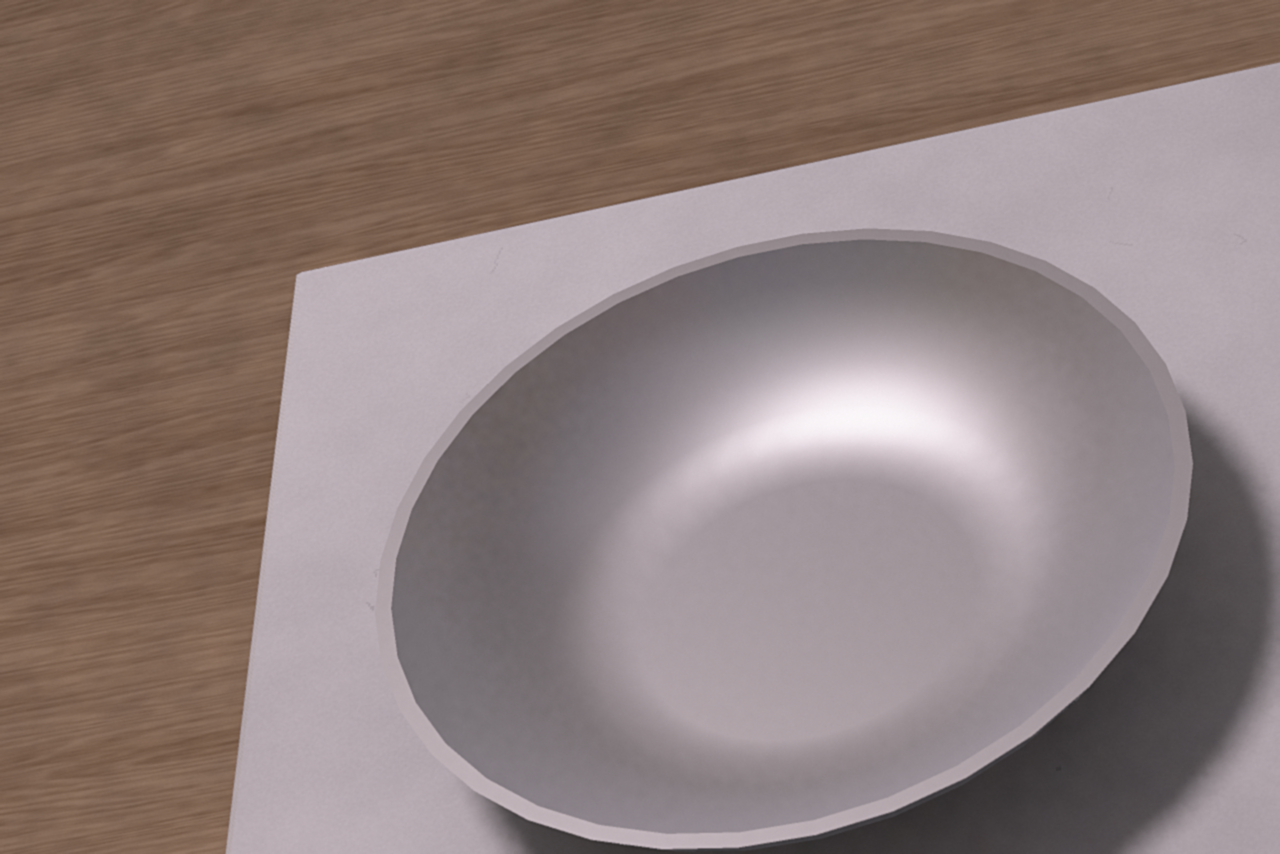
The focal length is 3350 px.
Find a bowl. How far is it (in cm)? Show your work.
Pixel: (784, 540)
Edges: (401, 711), (1168, 370)
Apparent size = sqrt((1168 - 401)**2 + (711 - 370)**2) = 839 px
Real size ~ 14.4 cm
Distance = focal length * real size / apparent size = 3350 * 14.4 / 839 = 57.5 cm
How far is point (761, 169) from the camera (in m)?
2.157
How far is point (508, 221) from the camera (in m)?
2.191
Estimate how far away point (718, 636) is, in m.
0.597
